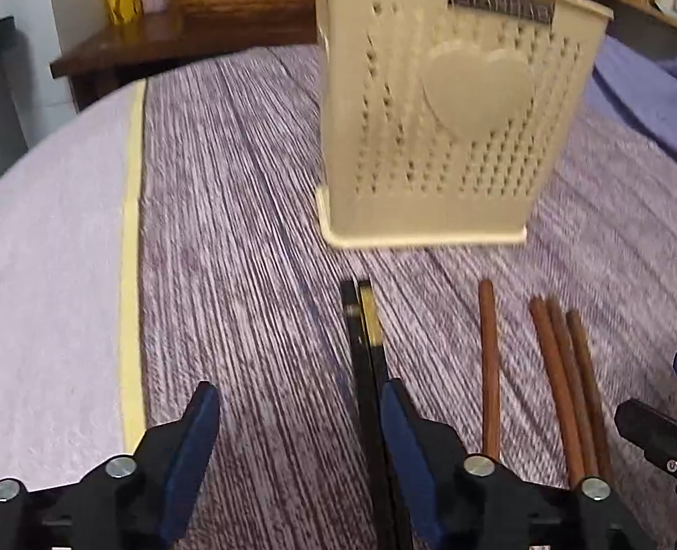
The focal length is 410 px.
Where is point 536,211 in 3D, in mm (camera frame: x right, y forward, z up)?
(145, 273, 46)

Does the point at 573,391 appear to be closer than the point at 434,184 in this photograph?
Yes

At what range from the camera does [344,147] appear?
0.612 feet

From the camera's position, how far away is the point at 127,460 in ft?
0.24

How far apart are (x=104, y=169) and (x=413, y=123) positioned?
0.782ft

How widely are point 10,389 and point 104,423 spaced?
62mm

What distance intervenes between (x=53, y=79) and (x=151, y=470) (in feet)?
3.02

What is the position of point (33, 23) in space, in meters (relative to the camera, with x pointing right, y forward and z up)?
(-0.602, 0.539, 0.523)

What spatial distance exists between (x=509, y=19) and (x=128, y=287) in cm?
22.9

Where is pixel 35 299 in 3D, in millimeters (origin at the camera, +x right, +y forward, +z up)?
(-173, 189, -14)

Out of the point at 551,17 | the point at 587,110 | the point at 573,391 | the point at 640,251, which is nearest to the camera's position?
the point at 551,17

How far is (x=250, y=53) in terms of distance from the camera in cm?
46.3

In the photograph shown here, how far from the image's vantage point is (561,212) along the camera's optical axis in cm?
27.6

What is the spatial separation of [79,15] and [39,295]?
83.1cm

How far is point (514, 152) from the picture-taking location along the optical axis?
198mm

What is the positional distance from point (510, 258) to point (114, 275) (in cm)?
23.3

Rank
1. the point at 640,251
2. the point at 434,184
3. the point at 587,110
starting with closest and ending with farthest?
the point at 434,184 < the point at 640,251 < the point at 587,110

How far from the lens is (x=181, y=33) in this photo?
2.015 ft

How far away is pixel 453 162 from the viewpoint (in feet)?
0.65

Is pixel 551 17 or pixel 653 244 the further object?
pixel 653 244

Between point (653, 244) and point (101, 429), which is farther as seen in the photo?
point (653, 244)

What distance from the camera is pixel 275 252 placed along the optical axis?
0.747ft

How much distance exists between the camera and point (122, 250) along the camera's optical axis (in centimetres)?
22.0
